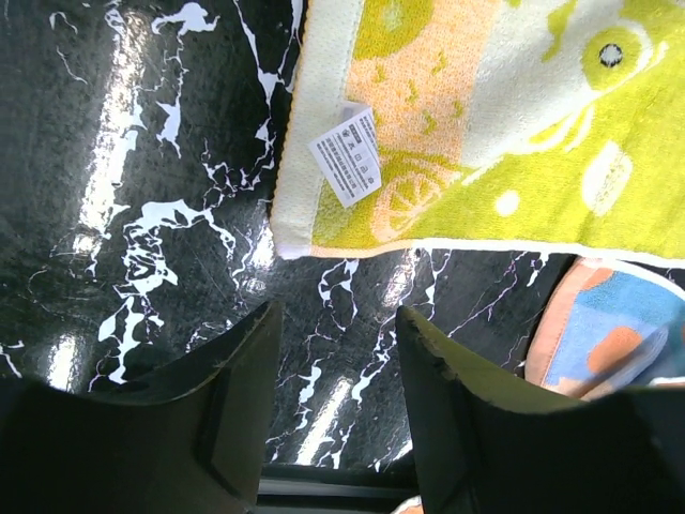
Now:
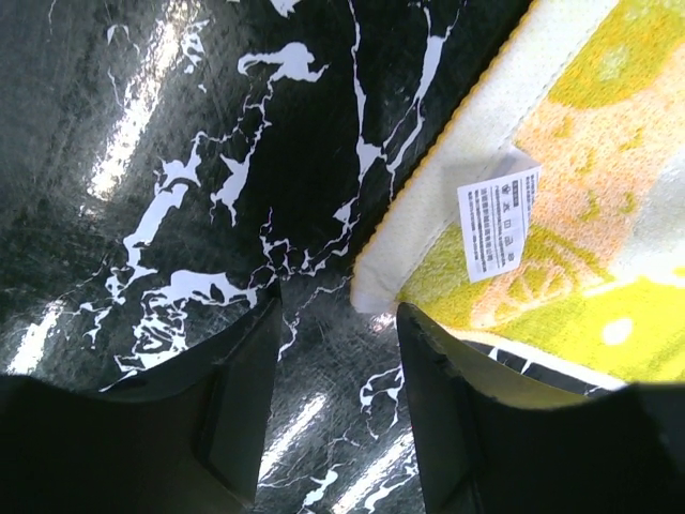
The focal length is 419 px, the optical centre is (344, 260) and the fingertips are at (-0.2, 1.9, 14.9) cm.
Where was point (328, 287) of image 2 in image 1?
[266, 198]
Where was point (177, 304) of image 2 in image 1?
[151, 232]
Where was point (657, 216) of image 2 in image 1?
[482, 110]
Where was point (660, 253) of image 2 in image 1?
[494, 136]
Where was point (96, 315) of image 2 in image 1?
[91, 252]
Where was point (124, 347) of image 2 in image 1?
[119, 276]
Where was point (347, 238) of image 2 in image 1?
[271, 153]
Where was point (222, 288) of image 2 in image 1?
[183, 212]
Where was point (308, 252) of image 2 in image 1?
[244, 170]
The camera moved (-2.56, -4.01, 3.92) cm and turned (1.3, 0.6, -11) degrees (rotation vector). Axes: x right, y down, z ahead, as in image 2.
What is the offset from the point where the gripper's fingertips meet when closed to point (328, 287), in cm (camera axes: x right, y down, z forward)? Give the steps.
In image 1: (266, 198)
Lens distortion: small
Without the rotation = (266, 198) rotated by (-1.3, -0.6, 11) degrees = (274, 193)
Disparity in y = 193 - 287 = -94 px
Pixels from centre = 193 - 260 = -67 px
Depth = (focal length * move down - pixels from centre * move ahead) / disparity = (419 * (-4.01) - (-67) * 3.92) / (-94) = (-1680.19 - (-262.64)) / (-94) = -1417.55 / (-94) = 15.1 cm
Right of the camera = (x - centre x) * depth / focal length = (328 - 344) * 15.1 / 419 = -0.6 cm
Down from the camera = (y - centre y) * depth / focal length = (287 - 260) * 15.1 / 419 = 1.0 cm
From the fingertips = (right, down, depth) - fingertips = (-0.6, 1.0, 15.1) - (-0.2, 1.9, 14.9) = (-0.4, -0.9, 0.2) cm
Between the fingers? maybe
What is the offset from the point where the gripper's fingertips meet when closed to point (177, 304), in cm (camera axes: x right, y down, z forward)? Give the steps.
In image 1: (151, 232)
Lens distortion: small
Without the rotation = (151, 232) rotated by (-1.3, -0.6, 11) degrees = (154, 205)
Disparity in y = 205 - 304 = -99 px
Pixels from centre = 205 - 260 = -55 px
Depth = (focal length * move down - pixels from centre * move ahead) / disparity = (419 * (-4.01) - (-55) * 3.92) / (-99) = (-1680.19 - (-215.6)) / (-99) = -1464.59 / (-99) = 14.8 cm
Right of the camera = (x - centre x) * depth / focal length = (177 - 344) * 14.8 / 419 = -5.9 cm
Down from the camera = (y - centre y) * depth / focal length = (304 - 260) * 14.8 / 419 = 1.6 cm
From the fingertips = (right, down, depth) - fingertips = (-5.9, 1.6, 14.8) - (-0.2, 1.9, 14.9) = (-5.7, -0.3, -0.1) cm
Between the fingers? no
